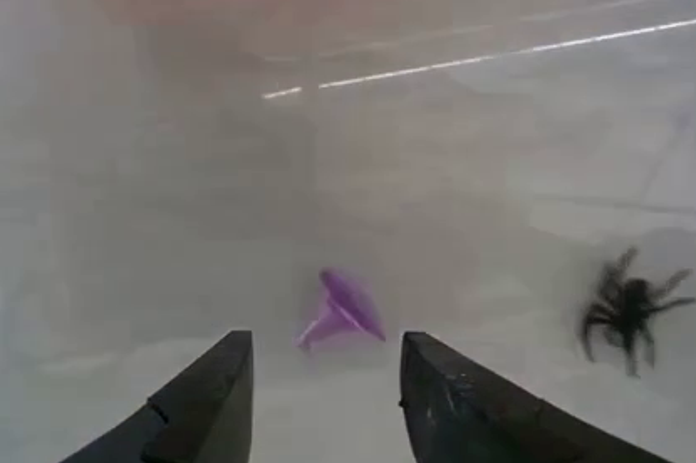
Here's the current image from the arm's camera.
<question>Find the depth of the black spider trinket. Answer in inches. Digits only. If it isn't there, say None.</question>
<answer>6.0</answer>
